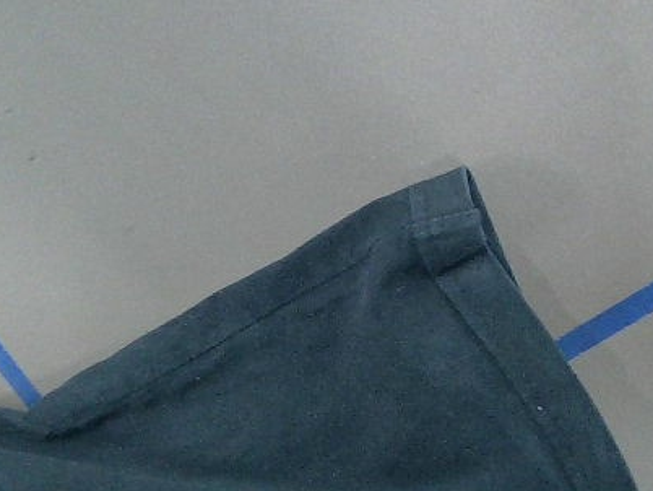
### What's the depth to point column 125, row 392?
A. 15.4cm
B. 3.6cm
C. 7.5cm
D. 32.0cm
D

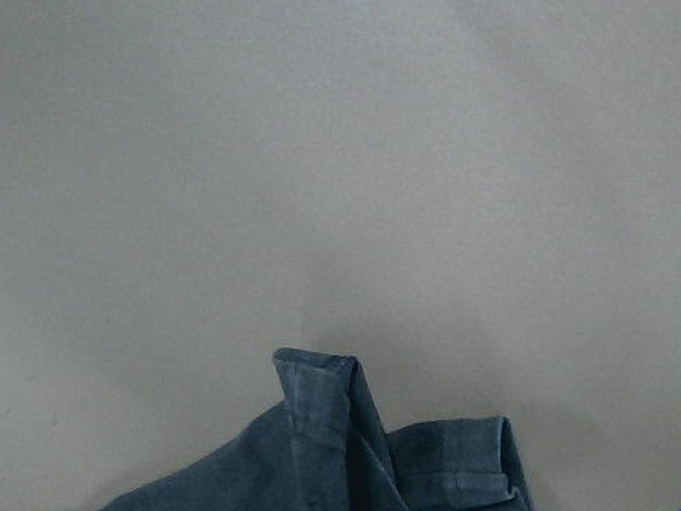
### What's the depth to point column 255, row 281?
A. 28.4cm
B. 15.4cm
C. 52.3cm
A

